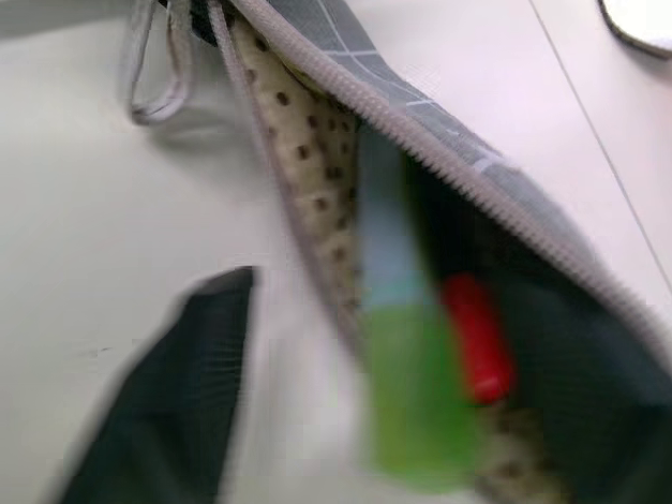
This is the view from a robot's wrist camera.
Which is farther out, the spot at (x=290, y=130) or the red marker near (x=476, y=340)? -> The spot at (x=290, y=130)
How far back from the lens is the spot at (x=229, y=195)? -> 145 mm
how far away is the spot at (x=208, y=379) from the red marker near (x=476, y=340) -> 55 mm
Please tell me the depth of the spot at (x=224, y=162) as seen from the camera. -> 147 mm
